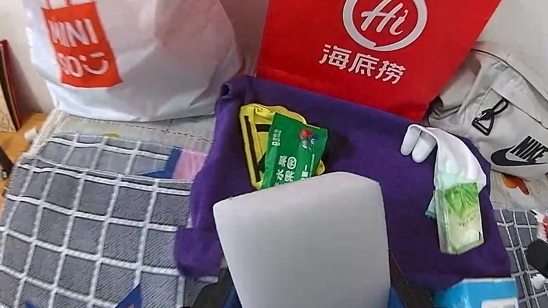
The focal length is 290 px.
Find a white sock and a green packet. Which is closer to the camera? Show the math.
White sock: at (452, 154), depth: about 31.7 cm
Green packet: at (296, 154), depth: about 26.0 cm
Compare the depths: 26.0 < 31.7
Closer to the camera: green packet
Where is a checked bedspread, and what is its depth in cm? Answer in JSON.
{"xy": [83, 226], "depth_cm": 20.9}
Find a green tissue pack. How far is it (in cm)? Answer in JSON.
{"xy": [459, 219], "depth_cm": 29.2}
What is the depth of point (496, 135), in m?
0.360
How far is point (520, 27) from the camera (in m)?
0.337
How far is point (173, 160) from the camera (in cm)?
27.3
